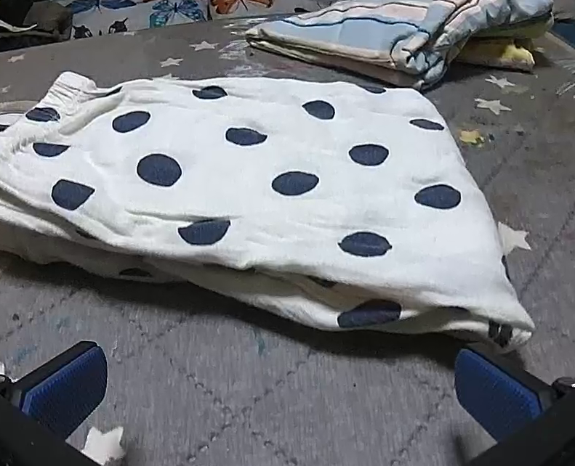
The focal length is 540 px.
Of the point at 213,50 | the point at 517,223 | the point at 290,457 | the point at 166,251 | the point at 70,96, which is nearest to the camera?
the point at 290,457

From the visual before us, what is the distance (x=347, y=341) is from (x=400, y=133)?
127 millimetres

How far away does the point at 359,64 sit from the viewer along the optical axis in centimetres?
40.6

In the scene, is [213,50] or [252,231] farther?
[213,50]

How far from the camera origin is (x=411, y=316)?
0.18 meters

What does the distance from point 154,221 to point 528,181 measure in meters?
0.20

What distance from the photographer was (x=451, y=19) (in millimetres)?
379

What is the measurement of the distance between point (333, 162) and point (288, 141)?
0.03m

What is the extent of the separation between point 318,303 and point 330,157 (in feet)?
0.29

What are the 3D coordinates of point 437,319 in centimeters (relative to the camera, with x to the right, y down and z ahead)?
(5.1, 2.9, 17.8)

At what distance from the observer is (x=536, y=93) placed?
1.253 feet

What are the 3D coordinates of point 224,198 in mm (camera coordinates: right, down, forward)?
(-26, -15, 227)

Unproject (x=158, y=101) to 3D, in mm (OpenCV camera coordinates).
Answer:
(-72, -72, 287)

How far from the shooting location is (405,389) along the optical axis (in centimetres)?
18.0

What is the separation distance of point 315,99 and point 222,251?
0.14 metres

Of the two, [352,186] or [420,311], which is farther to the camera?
[352,186]

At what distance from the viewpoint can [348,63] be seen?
413 mm

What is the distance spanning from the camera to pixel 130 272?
224 mm

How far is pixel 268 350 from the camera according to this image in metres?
0.20

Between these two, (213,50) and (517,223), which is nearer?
(517,223)

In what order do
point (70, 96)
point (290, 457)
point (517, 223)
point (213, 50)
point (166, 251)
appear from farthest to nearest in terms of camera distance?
point (213, 50) → point (70, 96) → point (517, 223) → point (166, 251) → point (290, 457)

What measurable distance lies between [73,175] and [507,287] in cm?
18.4

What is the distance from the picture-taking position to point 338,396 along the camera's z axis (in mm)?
180
